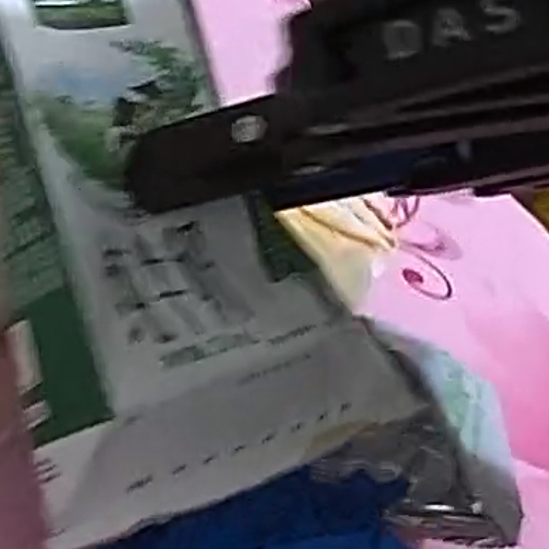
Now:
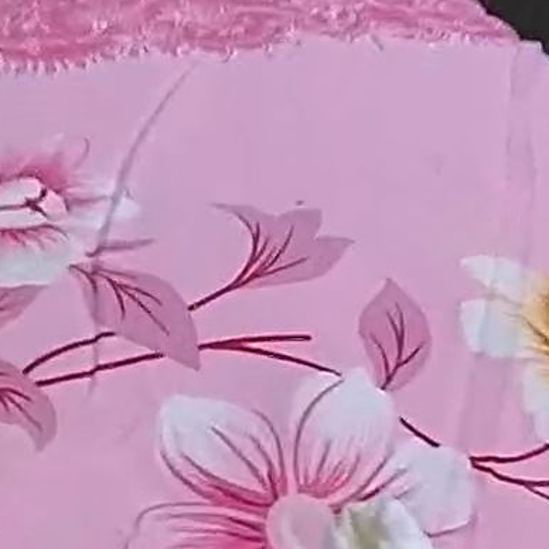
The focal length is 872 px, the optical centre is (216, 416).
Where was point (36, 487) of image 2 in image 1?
out of view
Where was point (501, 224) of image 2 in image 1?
hidden
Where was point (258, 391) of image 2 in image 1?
hidden
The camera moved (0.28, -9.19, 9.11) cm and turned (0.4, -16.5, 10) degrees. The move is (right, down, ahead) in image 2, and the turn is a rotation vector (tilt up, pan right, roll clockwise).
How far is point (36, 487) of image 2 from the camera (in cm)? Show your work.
Same point in image 1: out of view, so can't triangulate
Estimated depth ≈ 20.2 cm
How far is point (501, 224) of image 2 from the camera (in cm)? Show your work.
Same point in image 1: hidden, so can't triangulate
Estimated depth ≈ 28.7 cm
